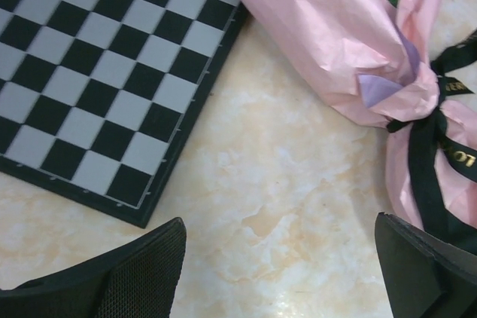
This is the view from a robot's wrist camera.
**Work out how far the black ribbon at pixel (x=472, y=163) is from the camera's viewpoint. Answer in centimeters.**
28.1

**distance gripper fingertips→the pink paper at pixel (x=339, y=38), in centimeters?**
20.4

**Can you see if the black ribbon at pixel (x=472, y=163) is left of the fingertips? True or false?**
False

